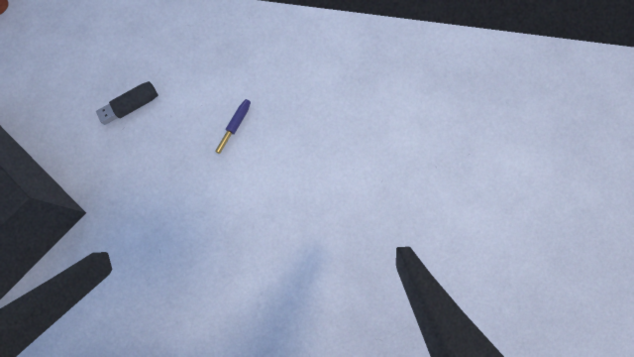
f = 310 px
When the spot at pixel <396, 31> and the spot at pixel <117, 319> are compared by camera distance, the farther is the spot at pixel <396, 31>.
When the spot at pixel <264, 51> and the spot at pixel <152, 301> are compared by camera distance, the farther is the spot at pixel <264, 51>.
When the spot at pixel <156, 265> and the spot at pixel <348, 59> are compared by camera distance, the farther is the spot at pixel <348, 59>.
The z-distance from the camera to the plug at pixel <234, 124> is 221 mm.
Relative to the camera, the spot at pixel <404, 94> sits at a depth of 226 mm.
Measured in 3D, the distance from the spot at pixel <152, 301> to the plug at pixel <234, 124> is 127 mm.
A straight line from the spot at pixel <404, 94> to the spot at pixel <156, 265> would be 207 mm long.
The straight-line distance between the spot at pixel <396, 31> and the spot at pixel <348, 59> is 46 mm.
